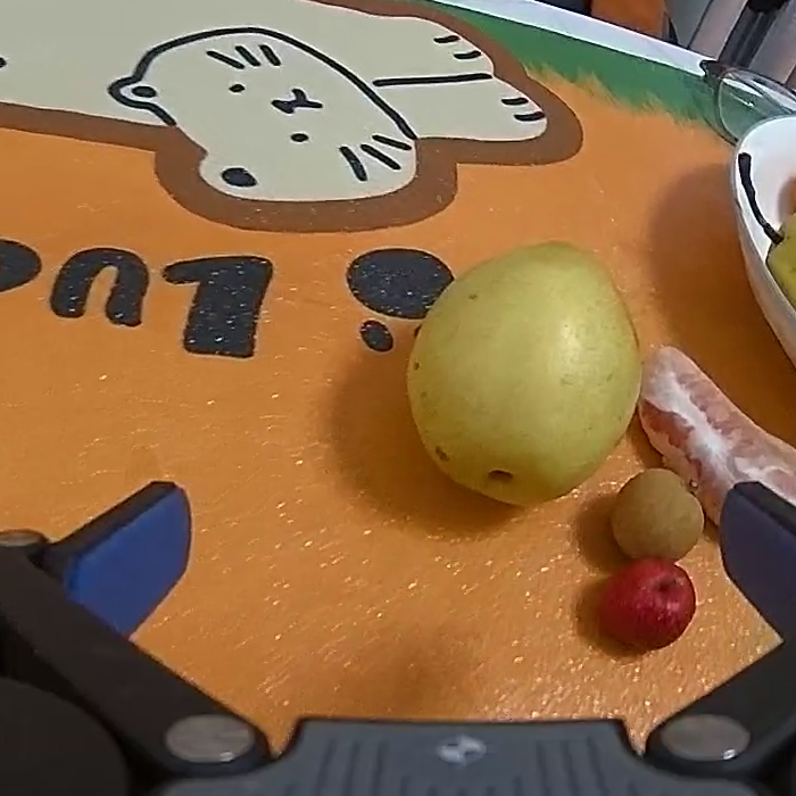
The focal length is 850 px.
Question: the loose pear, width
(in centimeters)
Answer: 6.3 cm

